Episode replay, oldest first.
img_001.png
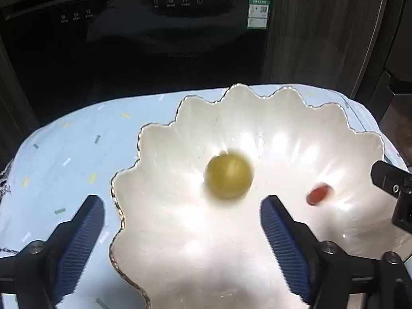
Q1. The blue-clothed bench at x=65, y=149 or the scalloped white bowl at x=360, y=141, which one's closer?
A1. The scalloped white bowl

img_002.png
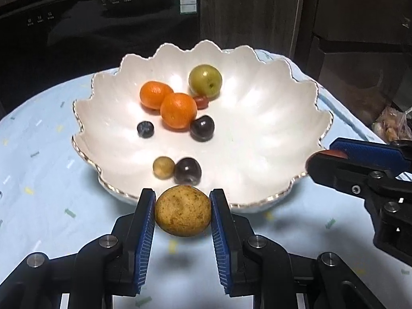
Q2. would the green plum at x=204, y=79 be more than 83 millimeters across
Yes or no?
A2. No

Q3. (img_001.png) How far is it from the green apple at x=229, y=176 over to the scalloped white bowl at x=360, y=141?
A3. 161 millimeters

